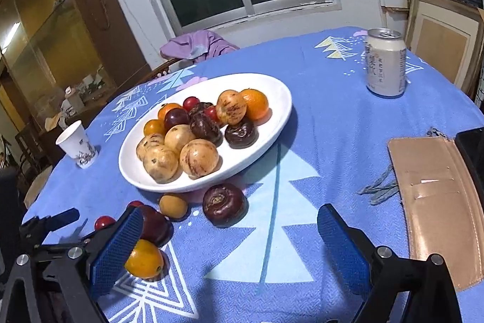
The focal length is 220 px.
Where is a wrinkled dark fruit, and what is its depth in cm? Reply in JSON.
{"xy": [225, 203], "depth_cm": 19.2}
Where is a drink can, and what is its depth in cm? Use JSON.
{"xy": [385, 48], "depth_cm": 20.7}
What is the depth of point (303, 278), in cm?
13.5
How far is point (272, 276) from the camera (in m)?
0.145
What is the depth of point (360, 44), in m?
0.390
